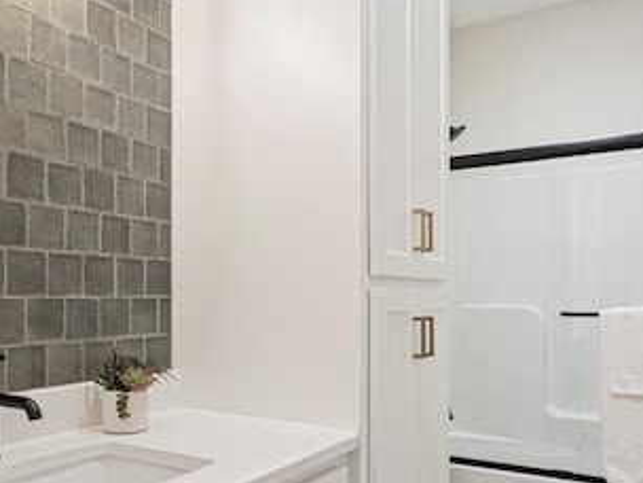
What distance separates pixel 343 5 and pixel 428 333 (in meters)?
0.84

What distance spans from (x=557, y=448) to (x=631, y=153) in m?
1.26

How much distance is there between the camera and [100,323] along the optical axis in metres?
1.48

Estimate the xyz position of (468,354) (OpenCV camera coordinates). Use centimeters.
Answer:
(68, 54, 314)

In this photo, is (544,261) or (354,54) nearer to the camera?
(354,54)

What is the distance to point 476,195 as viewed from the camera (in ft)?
10.3

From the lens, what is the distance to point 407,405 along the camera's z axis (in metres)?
1.63

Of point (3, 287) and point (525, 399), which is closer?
point (3, 287)

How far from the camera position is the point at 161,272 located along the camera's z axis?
168 cm

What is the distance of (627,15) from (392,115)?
2.16 meters

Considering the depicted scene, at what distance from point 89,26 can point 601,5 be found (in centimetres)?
263

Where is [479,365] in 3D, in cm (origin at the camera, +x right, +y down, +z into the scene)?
(73, 58, 311)

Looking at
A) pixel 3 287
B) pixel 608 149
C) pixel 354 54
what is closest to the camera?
pixel 3 287

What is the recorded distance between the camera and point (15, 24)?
133 cm

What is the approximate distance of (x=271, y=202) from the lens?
62.2 inches

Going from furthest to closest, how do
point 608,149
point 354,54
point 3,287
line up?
1. point 608,149
2. point 354,54
3. point 3,287

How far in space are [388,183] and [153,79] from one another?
652mm

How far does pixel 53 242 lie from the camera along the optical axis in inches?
54.2

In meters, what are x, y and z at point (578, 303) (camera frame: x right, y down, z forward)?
(1.09, 0.28, 2.92)

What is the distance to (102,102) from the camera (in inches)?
59.8

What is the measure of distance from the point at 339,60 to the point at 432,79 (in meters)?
0.45

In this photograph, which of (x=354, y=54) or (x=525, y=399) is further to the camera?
(x=525, y=399)

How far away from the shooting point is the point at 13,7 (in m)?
1.33
